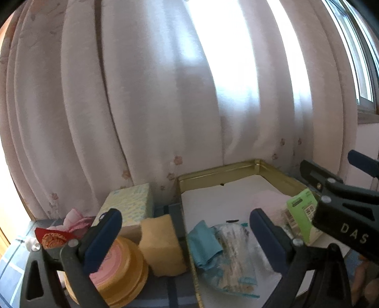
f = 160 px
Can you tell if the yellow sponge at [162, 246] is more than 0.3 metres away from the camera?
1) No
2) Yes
1
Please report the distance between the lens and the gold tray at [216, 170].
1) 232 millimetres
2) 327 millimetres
2
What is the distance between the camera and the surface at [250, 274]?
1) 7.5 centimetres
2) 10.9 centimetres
2
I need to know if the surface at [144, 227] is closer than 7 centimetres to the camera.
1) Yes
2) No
2
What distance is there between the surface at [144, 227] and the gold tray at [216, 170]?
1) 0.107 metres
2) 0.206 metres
2
